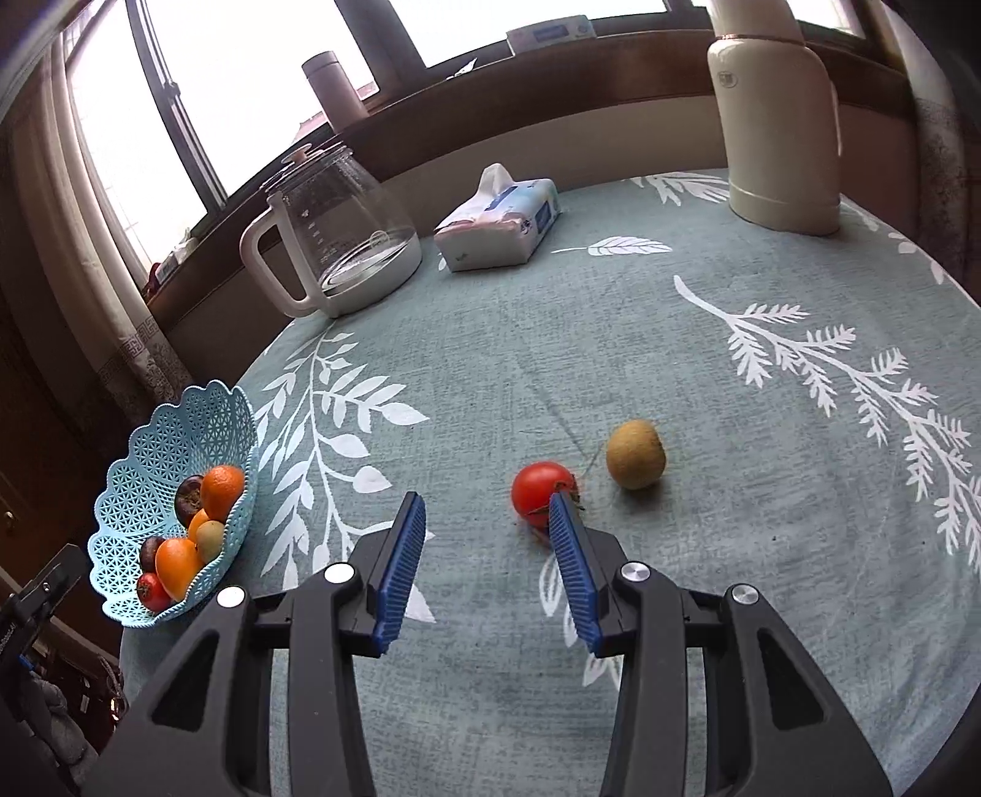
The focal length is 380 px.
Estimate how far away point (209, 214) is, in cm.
64.1
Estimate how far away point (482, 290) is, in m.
0.309
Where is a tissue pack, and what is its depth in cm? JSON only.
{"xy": [506, 219], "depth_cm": 31.3}
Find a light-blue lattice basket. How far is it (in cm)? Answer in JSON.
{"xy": [206, 433], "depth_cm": 27.4}
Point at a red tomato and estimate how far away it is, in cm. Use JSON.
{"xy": [536, 480], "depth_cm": 14.5}
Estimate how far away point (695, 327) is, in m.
0.195
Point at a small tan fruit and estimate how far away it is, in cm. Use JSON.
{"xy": [635, 452], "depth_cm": 13.8}
